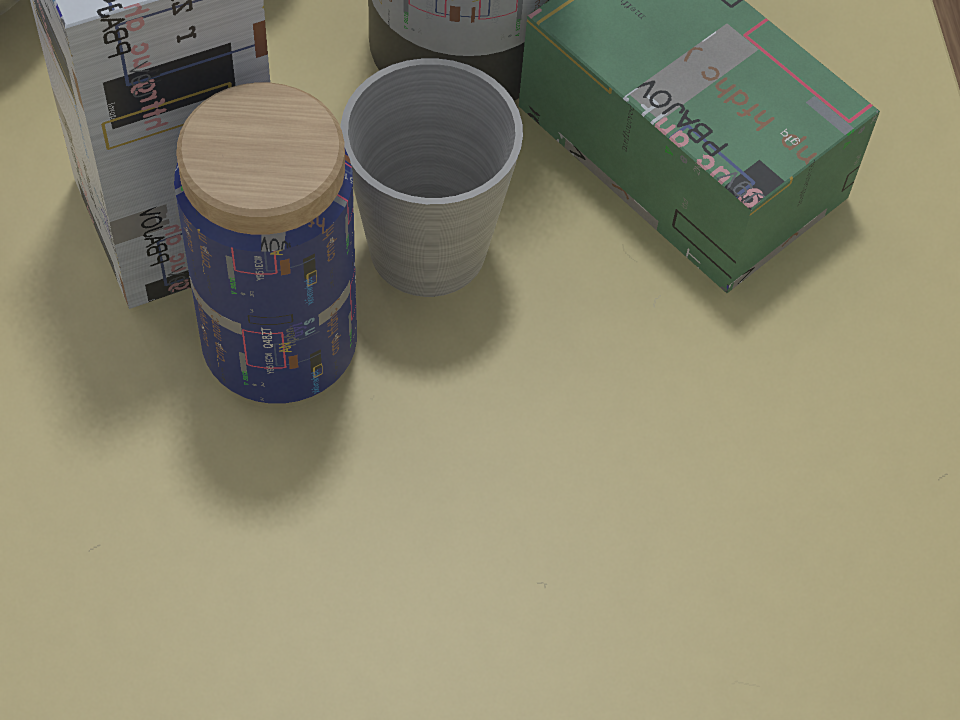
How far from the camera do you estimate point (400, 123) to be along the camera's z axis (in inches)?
30.74

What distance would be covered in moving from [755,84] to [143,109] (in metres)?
0.261

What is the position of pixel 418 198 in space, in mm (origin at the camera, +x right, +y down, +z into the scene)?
(-24, -63, 724)

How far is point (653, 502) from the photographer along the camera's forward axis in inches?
29.78

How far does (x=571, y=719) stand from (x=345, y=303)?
18.4cm

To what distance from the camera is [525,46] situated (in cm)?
81.8

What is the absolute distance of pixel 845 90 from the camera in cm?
78.7

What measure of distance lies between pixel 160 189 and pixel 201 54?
0.075 meters

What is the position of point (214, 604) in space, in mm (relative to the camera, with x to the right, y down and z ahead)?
(-104, 95, 726)

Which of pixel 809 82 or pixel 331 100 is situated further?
pixel 331 100

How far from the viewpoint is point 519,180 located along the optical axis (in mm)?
835

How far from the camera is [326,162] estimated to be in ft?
2.181

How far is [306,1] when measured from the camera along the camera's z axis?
883mm

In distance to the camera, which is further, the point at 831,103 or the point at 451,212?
the point at 831,103

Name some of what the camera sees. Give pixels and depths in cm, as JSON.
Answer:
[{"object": "cup", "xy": [430, 155], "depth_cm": 80.0}, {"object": "box", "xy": [697, 121], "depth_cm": 77.5}]

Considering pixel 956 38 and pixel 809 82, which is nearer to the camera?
pixel 809 82

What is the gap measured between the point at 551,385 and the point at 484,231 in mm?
72

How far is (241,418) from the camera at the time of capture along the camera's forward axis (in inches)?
30.23
